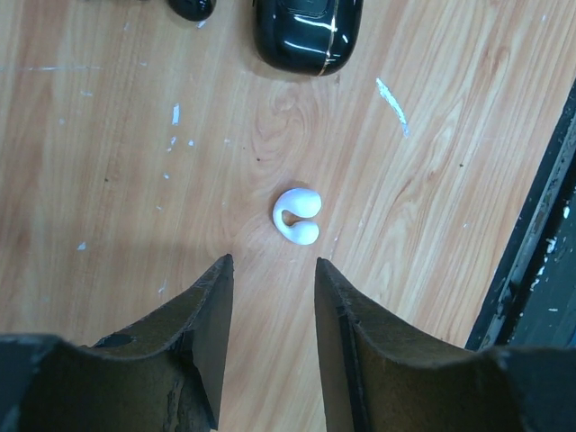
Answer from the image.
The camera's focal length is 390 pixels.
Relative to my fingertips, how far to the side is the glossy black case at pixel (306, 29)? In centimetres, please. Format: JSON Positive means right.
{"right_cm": 1.2}

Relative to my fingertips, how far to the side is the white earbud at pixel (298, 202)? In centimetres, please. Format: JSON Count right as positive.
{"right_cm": 1.1}

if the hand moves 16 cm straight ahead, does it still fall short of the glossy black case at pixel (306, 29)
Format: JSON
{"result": false}

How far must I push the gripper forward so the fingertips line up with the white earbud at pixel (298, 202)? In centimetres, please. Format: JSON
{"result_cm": 4.2}

